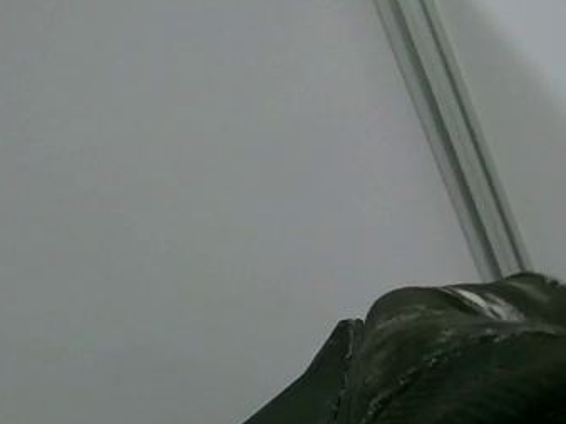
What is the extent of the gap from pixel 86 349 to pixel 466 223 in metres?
0.305

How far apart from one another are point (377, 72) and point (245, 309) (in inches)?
8.37

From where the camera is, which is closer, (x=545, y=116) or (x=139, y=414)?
(x=139, y=414)

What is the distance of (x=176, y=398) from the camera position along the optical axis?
337 millimetres

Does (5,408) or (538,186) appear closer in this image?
(5,408)

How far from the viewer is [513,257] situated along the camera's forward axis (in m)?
0.506

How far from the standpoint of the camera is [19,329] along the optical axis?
303 millimetres

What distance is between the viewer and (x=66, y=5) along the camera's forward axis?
353mm

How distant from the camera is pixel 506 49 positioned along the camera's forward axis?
18.31 inches

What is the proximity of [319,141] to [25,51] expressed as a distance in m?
0.179

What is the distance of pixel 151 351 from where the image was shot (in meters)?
0.335

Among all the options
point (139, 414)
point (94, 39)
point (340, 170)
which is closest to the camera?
point (139, 414)

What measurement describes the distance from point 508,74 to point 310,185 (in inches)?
6.92

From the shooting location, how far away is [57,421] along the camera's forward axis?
30.3 cm

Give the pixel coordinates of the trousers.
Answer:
(531, 371)

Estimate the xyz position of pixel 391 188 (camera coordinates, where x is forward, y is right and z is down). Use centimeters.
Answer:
(46.6, 7.8, -1.7)

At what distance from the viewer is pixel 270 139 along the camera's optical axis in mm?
411

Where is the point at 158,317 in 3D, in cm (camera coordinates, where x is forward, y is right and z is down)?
(34.2, -6.3, 5.4)
